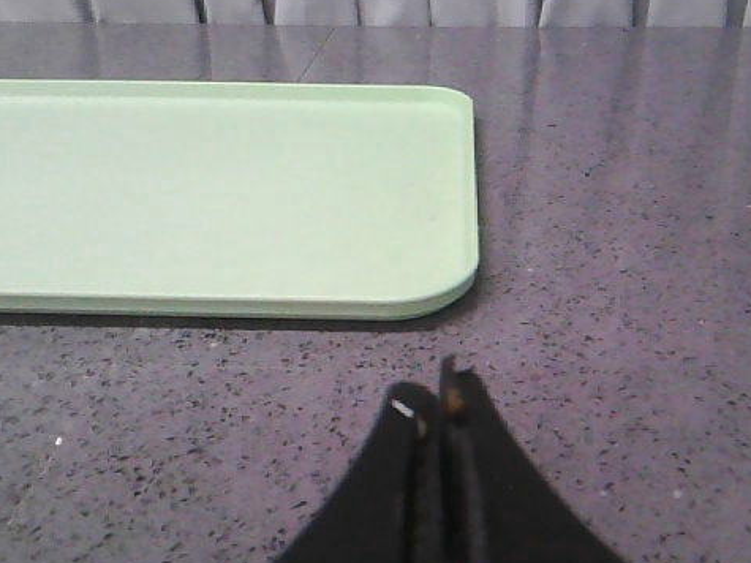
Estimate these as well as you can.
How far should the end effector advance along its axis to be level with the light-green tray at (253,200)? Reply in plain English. The light-green tray at (253,200): 10.2 in.
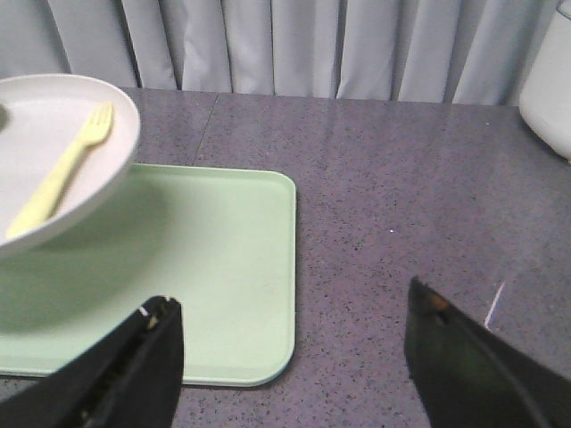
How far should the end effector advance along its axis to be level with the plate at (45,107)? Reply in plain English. The plate at (45,107): 13.8 in.
